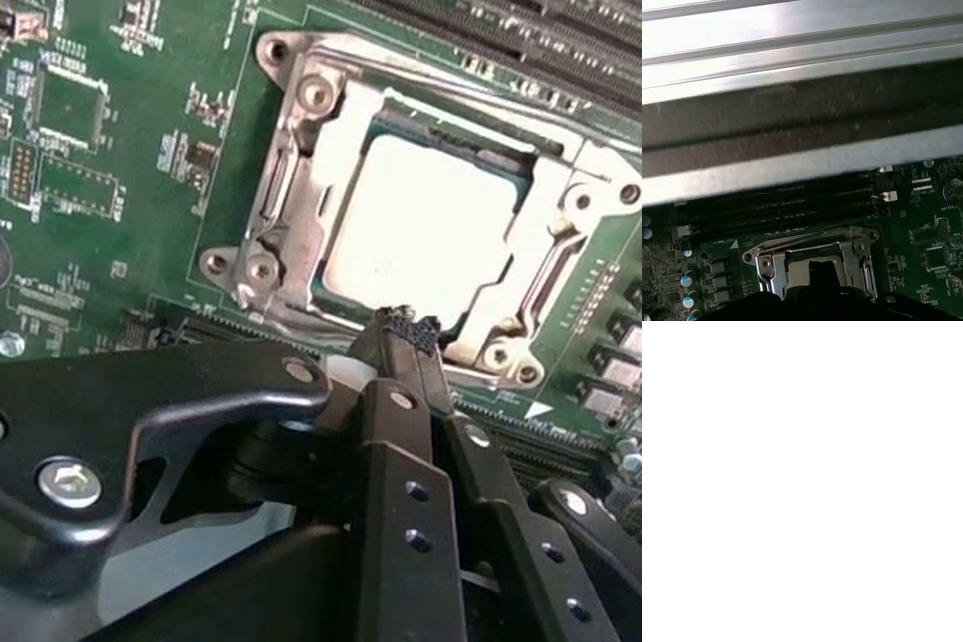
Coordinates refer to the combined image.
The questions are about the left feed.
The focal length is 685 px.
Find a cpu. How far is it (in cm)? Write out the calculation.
Location: (425, 227)
Edge pixels: (347, 210), (505, 263)
Span in the image = √((505 − 347)² + (263 − 210)²) = 167 px
Real span ≈ 4.3 cm
Depth = focal length × real span / span in the image = 685 × 4.3 / 167 = 17.6 cm
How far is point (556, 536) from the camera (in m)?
0.100
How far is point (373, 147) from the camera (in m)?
0.162
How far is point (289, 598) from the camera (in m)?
0.077
